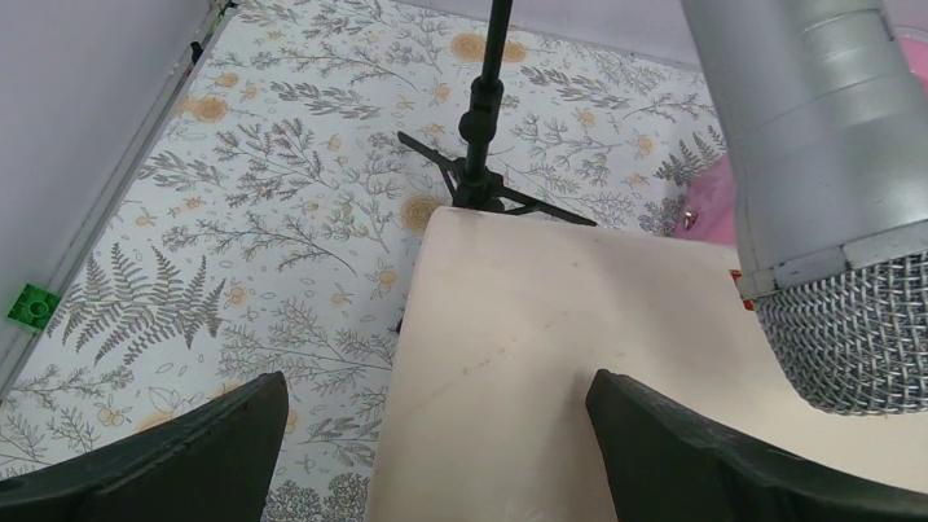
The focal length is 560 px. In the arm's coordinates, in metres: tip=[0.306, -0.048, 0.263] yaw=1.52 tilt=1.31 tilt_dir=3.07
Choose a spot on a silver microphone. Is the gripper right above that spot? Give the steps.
Silver microphone: at (863, 180)
Where the gripper would land: (436, 391)
Error right in the image ≈ 0.076 m
Error up in the image ≈ 0.020 m
Image right, in the arm's axes = (cos(yaw), sin(yaw)) = (cos(1.52), sin(1.52)) = (0.051, 0.999)
Image up, in the arm's axes = (-sin(yaw), cos(yaw)) = (-0.999, 0.051)
Move = error right × image right + error up × image up = 0.076 × (0.051, 0.999) + 0.020 × (-0.999, 0.051) = (-0.016, 0.077) m
Goal = tip + move = (0.306, -0.048) + (-0.016, 0.077) = (0.290, 0.029) m
Distance to move = √((-0.016)² + 0.077²) = 0.079 m
Lined up (within 0.02 m)? 0.079 ≥ 0.02, so no
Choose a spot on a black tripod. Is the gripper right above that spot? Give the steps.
Black tripod: at (475, 184)
Where the gripper would land: (436, 391)
Error right in the image ≈ 0.037 m
Error up in the image ≈ 0.206 m
Image right, in the arm's axes = (cos(yaw), sin(yaw)) = (cos(1.52), sin(1.52)) = (0.051, 0.999)
Image up, in the arm's axes = (-sin(yaw), cos(yaw)) = (-0.999, 0.051)
Move = error right × image right + error up × image up = 0.037 × (0.051, 0.999) + 0.206 × (-0.999, 0.051) = (-0.204, 0.047) m
Goal = tip + move = (0.306, -0.048) + (-0.204, 0.047) = (0.102, -0.001) m
Distance to move = √((-0.204)² + 0.047²) = 0.209 m
Lined up (within 0.02 m)? 0.209 ≥ 0.02, so no
